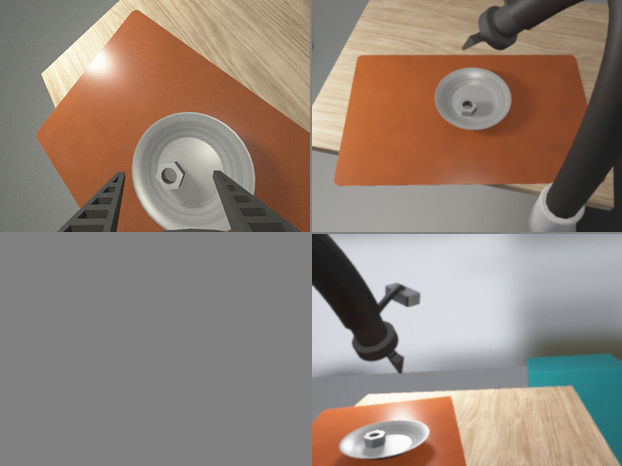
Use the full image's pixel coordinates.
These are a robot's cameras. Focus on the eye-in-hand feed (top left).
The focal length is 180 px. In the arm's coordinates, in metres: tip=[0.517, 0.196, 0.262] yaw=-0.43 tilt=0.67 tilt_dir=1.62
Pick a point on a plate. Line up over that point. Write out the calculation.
Plate: at (198, 161)
Spot straight below the gripper: (197, 156)
Offset right in the image: about 0.002 m
Offset up in the image: about -0.007 m
Image right, in the arm's axes = (cos(yaw), sin(yaw)) = (cos(-0.43), sin(-0.43)) = (0.909, -0.417)
Image up, in the arm's axes = (-sin(yaw), cos(yaw)) = (0.417, 0.909)
Move = offset right * image right + offset up * image up = 0.002 * (0.909, -0.417) + (-0.007) * (0.417, 0.909) = (-0.001, -0.007) m
Target = tip + move = (0.517, 0.196) + (-0.001, -0.007) = (0.516, 0.189) m
Distance to move = sqrt((-0.001)^2 + (-0.007)^2) = 0.007 m
Lined up already (within 0.02 m)? 0.007 < 0.02, so yes
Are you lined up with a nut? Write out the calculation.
Nut: at (163, 178)
Spot straight below the gripper: (197, 156)
Offset right in the image: about -0.052 m
Offset up in the image: about -0.035 m
Image right, in the arm's axes = (cos(yaw), sin(yaw)) = (cos(-0.43), sin(-0.43)) = (0.909, -0.417)
Image up, in the arm's axes = (-sin(yaw), cos(yaw)) = (0.417, 0.909)
Move = offset right * image right + offset up * image up = -0.052 * (0.909, -0.417) + (-0.035) * (0.417, 0.909) = (-0.062, -0.010) m
Target = tip + move = (0.517, 0.196) + (-0.062, -0.010) = (0.455, 0.186) m
Distance to move = sqrt((-0.062)^2 + (-0.010)^2) = 0.063 m
Lined up (within 0.02 m)? 0.063 >= 0.02, so no
